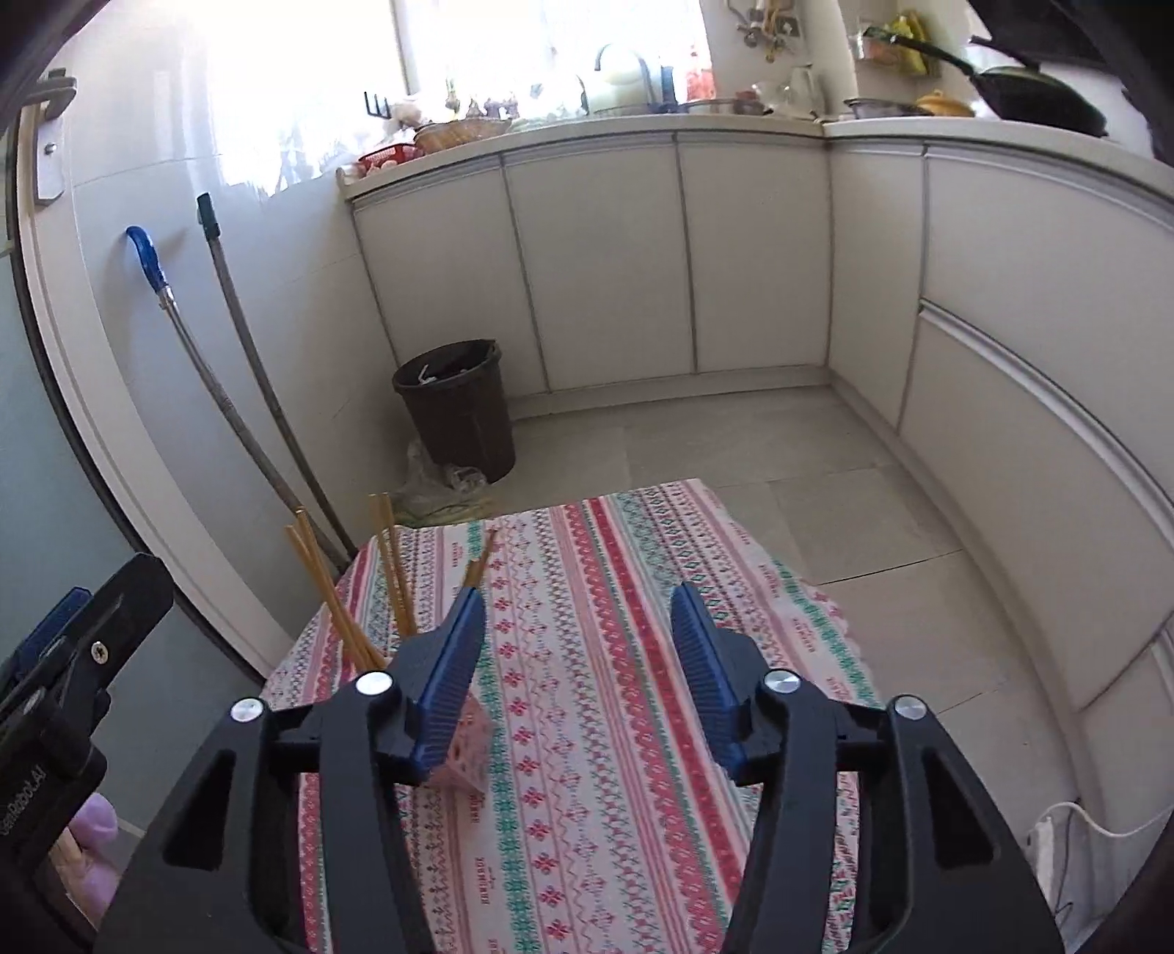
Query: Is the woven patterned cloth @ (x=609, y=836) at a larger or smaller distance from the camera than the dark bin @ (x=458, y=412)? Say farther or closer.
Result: closer
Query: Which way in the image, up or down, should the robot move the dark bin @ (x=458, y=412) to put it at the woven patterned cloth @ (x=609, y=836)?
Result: down
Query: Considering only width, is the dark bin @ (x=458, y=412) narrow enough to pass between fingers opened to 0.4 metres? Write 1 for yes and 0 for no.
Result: 1
